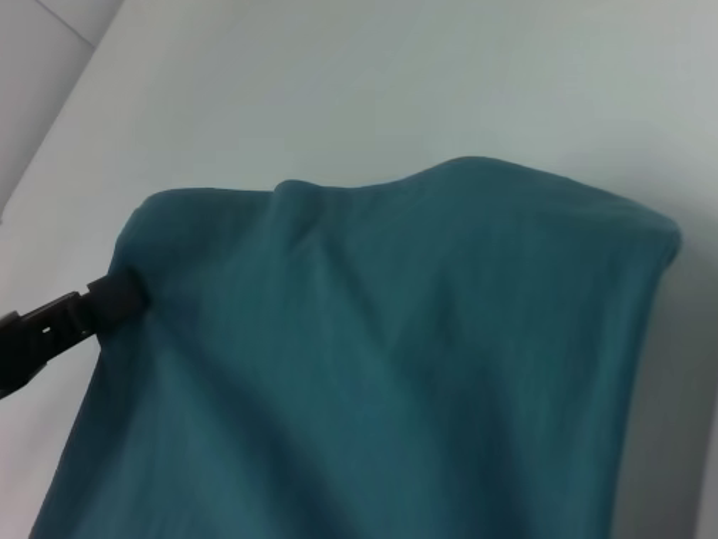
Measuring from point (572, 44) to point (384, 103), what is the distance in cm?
11.2

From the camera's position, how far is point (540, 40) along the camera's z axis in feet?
1.257

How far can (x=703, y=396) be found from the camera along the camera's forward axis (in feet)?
0.773

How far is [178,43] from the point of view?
0.728 m

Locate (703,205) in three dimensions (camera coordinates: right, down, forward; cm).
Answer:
(10.9, -2.0, 27.3)

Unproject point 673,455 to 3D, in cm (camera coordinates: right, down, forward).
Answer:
(8.5, 5.0, 23.2)

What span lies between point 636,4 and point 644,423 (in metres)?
0.189

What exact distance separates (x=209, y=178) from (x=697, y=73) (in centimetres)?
31.8

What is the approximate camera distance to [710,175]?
277mm

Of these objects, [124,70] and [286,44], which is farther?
[124,70]

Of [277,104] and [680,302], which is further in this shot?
[277,104]

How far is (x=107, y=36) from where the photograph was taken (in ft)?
2.926

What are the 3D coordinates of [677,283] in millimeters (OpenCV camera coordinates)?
(97, 4, 262)

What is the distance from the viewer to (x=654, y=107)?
0.311 metres

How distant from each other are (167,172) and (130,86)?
196mm

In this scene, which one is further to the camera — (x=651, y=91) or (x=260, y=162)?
(x=260, y=162)

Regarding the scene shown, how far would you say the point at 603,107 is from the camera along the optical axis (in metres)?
0.330

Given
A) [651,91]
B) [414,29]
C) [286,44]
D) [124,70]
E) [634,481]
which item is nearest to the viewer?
[634,481]

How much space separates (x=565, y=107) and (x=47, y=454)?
13.26 inches

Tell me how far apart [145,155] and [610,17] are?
0.385 meters

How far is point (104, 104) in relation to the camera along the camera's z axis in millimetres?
774

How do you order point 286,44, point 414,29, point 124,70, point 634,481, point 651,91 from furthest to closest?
point 124,70
point 286,44
point 414,29
point 651,91
point 634,481

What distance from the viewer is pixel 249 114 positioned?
554 mm
